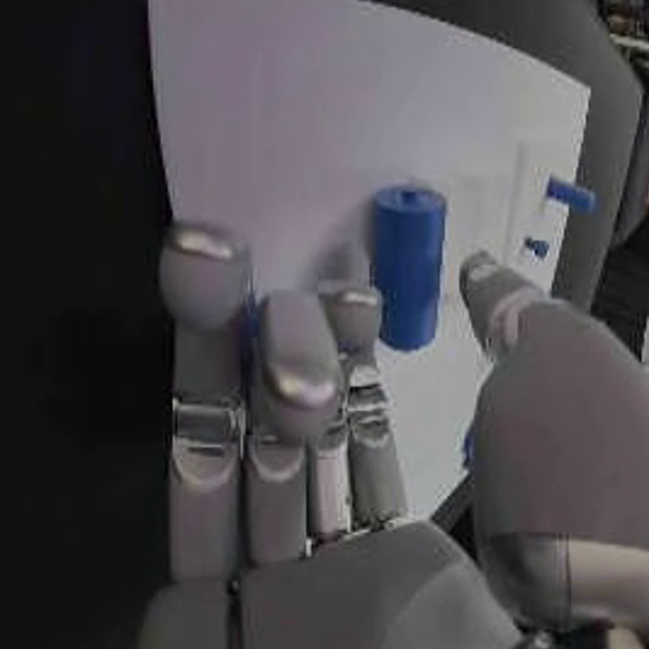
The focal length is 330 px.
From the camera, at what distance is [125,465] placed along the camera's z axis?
0.130 meters

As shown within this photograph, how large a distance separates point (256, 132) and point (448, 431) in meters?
0.261

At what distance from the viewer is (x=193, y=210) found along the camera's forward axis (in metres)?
0.110

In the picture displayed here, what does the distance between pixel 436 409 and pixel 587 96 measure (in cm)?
31.0

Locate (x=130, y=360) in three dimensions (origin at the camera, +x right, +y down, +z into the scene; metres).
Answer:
(-0.077, 0.011, 0.119)

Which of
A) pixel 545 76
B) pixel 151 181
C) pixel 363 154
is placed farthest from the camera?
pixel 545 76

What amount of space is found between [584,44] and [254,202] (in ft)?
1.102

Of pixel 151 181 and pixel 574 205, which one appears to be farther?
pixel 574 205

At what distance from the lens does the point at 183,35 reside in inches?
3.38

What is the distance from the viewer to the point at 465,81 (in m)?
0.149

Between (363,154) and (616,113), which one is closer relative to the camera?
(363,154)

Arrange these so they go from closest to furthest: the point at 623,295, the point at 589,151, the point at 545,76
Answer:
the point at 545,76
the point at 589,151
the point at 623,295

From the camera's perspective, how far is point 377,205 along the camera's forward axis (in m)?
0.134

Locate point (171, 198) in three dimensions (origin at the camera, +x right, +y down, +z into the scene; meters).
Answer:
(-0.053, -0.034, 0.105)

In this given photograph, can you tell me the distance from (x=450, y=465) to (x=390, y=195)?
0.902ft

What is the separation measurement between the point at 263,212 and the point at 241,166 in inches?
0.66

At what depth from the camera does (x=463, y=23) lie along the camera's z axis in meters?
0.135

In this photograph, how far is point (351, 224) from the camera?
5.81 inches

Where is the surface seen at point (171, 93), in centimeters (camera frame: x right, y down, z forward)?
(-5.2, -5.8, 9.2)

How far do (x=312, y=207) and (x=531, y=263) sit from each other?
23.8 cm

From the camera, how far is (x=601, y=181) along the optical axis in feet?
1.128

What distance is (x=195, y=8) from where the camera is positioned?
0.084 metres
